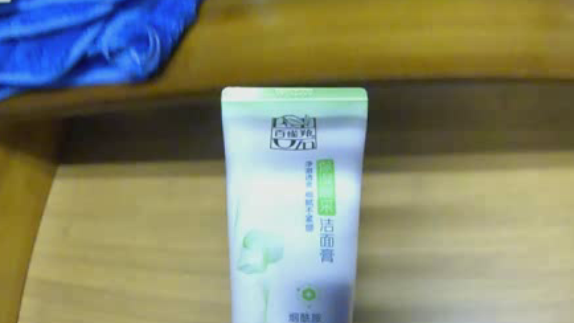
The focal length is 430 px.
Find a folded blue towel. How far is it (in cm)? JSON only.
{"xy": [80, 4], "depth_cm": 18.3}
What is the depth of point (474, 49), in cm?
17.5
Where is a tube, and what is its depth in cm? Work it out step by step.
Location: (294, 242)
Endpoints: (230, 274), (356, 274)
Size in the image = 356 - 230 = 126 px
Physical size ≈ 3.4 cm
Depth = focal length × physical size / size in the image = 430 × 3.4 / 126 = 11.6 cm
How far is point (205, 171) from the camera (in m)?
0.310
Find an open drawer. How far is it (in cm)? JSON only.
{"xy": [536, 269], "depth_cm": 23.1}
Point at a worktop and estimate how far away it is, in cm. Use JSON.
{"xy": [443, 17], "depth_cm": 18.9}
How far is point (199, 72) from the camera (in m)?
0.197
